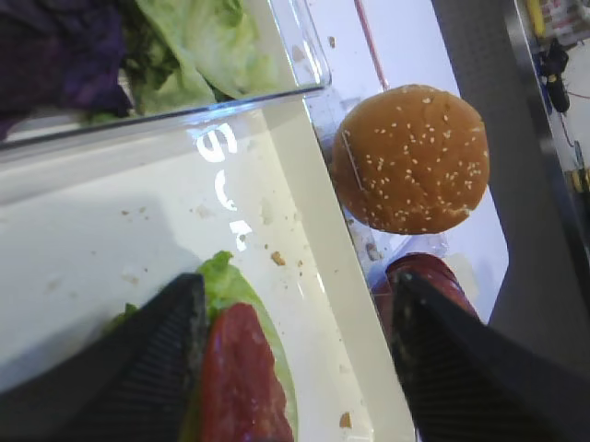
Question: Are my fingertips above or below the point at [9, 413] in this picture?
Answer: Above.

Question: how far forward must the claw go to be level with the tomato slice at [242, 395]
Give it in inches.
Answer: About 0.5 in.

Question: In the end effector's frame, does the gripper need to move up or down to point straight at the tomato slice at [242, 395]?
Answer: Down.

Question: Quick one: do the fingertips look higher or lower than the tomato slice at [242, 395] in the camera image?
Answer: Higher.

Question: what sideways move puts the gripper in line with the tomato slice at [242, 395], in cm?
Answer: Left by 1.8 cm.

